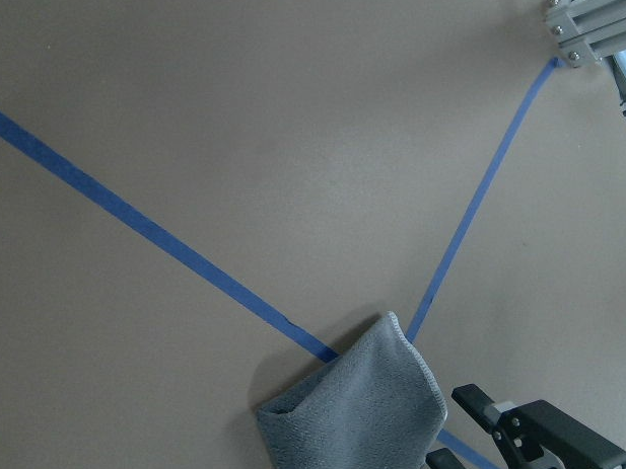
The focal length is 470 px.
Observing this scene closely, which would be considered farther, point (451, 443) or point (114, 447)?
point (451, 443)

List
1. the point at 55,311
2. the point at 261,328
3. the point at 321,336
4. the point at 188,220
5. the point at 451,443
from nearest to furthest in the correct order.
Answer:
the point at 55,311 < the point at 188,220 < the point at 261,328 < the point at 321,336 < the point at 451,443

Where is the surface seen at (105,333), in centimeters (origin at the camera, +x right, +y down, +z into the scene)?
(-11.5, 5.5, 25.9)

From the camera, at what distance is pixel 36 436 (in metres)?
0.24

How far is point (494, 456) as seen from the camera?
41.2 cm

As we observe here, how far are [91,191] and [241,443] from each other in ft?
0.58

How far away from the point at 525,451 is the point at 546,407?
0.101 feet

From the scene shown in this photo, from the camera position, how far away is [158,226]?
273 mm

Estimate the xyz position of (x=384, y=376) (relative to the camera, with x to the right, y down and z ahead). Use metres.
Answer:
(0.051, 0.103, 0.339)

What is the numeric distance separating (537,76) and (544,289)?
0.659 ft

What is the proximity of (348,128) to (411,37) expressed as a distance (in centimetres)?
9.7

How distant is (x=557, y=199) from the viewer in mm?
459

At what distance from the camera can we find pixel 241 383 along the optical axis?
11.73 inches

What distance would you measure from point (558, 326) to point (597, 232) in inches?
4.47

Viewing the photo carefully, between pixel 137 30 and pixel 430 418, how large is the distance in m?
0.33

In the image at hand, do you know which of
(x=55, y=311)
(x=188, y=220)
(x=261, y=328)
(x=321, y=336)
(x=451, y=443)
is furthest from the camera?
(x=451, y=443)

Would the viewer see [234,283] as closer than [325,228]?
Yes

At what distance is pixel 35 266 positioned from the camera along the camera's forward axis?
0.24m

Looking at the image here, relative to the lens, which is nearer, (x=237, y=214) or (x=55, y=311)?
(x=55, y=311)

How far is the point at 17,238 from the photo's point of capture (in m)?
0.24

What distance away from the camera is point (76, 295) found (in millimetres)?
252

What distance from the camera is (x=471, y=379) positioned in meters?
0.40

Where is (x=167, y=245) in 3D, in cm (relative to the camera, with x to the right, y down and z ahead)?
(-8.5, 0.7, 27.6)
